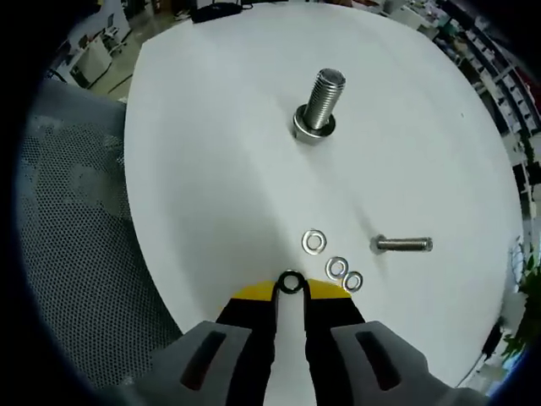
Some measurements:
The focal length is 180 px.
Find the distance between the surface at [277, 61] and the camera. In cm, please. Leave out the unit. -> 17.2
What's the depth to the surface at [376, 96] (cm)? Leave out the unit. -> 17.7
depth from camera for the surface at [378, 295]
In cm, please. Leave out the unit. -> 13.2
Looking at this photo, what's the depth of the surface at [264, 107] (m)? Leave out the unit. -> 0.155
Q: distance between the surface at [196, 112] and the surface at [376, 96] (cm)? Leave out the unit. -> 21.3
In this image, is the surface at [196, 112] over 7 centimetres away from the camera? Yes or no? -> Yes.
